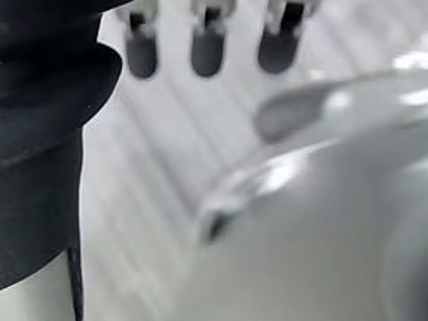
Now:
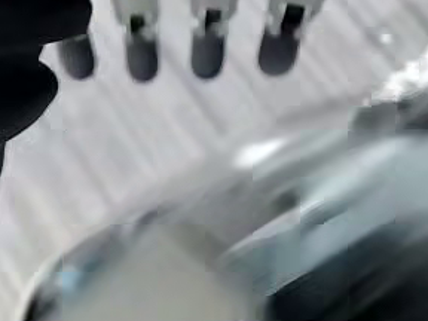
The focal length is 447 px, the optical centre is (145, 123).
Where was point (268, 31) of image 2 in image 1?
on the gripper
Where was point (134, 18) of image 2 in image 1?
on the gripper
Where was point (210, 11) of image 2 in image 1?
on the gripper
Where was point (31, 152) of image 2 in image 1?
out of view
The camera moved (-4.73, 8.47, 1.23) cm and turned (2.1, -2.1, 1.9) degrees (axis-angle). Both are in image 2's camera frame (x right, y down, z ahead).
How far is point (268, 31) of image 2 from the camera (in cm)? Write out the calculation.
In image 1: it moves with the camera, so can't triangulate
Estimated depth: about 15.0 cm
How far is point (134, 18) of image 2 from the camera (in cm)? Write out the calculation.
In image 1: it moves with the camera, so can't triangulate
Estimated depth: about 13.9 cm
